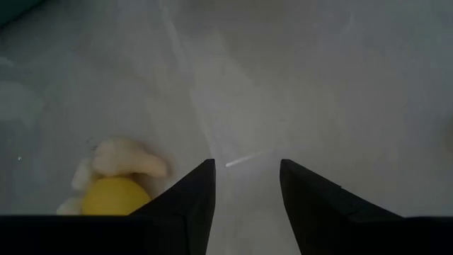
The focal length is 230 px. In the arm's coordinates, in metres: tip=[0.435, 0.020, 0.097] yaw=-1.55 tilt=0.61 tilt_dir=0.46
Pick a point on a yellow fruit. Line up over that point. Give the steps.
Yellow fruit: pixel (115, 197)
Where the gripper would land: (273, 170)
Error right in the image ≈ -0.122 m
Error up in the image ≈ -0.021 m
Image right, in the arm's axes = (cos(yaw), sin(yaw)) = (cos(-1.55), sin(-1.55)) = (0.021, -1.000)
Image up, in the arm's axes = (-sin(yaw), cos(yaw)) = (1.000, 0.021)
Move = error right × image right + error up × image up = -0.122 × (0.021, -1.000) + (-0.021) × (1.000, 0.021) = (-0.024, 0.122) m
Goal = tip + move = (0.435, 0.020) + (-0.024, 0.122) = (0.411, 0.142) m
Length of the move = √((-0.024)² + 0.122²) = 0.124 m
Already lined up (within 0.02 m)? 0.124 ≥ 0.02, so no
